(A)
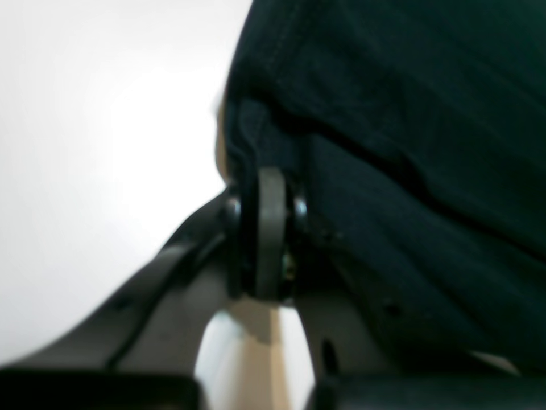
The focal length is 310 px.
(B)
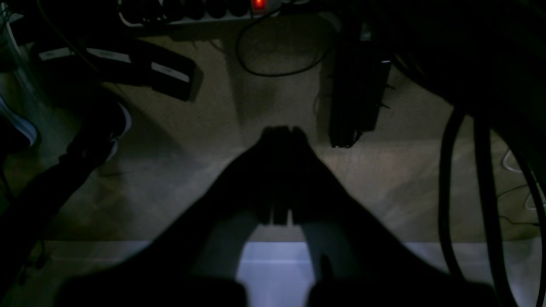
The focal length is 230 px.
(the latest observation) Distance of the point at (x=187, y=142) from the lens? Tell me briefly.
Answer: Depth: 83.4 cm.
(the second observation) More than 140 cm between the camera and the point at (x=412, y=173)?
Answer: No
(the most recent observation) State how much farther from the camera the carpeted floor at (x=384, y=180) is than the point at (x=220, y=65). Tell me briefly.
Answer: Estimated 31.2 cm.
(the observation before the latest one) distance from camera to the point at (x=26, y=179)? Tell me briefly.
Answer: Somewhere near 10.9 cm.
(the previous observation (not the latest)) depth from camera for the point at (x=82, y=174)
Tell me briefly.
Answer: Approximately 11.6 cm.
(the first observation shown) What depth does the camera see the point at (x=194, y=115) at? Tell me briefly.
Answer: 14.0 cm.
